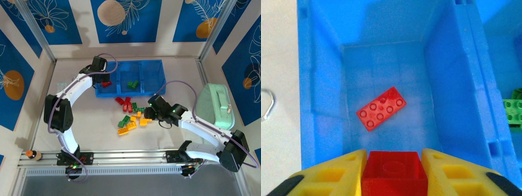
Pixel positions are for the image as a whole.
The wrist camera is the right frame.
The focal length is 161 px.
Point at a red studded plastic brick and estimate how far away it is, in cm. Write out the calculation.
Position in the image: (394, 175)
Edges: (363, 173), (425, 173)
Size in pixels = 425 - 363 = 62 px
Actual size ≈ 3.1 cm
Depth = focal length · actual size / size in pixels = 161 · 3.1 / 62 = 8.1 cm
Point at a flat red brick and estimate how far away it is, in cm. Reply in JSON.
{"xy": [382, 108], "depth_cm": 21.5}
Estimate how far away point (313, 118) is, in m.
0.124
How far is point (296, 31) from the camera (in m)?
0.256
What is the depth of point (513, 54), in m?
0.258
